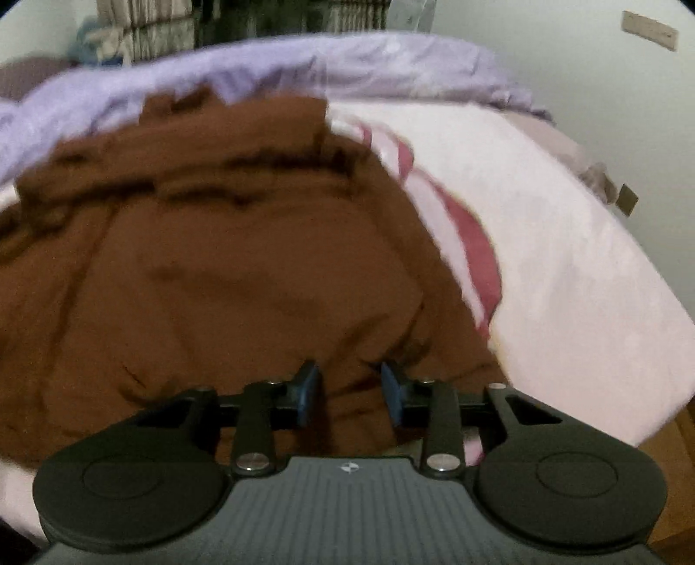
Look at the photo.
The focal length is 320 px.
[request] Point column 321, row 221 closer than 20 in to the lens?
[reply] Yes
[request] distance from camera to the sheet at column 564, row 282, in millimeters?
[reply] 232 mm or so.
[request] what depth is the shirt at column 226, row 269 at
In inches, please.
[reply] Close to 8.2 in.
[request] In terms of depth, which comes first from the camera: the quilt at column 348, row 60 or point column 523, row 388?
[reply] Going with point column 523, row 388.
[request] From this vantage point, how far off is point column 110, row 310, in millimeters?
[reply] The depth is 176 mm.
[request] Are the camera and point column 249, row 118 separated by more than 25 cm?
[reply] Yes
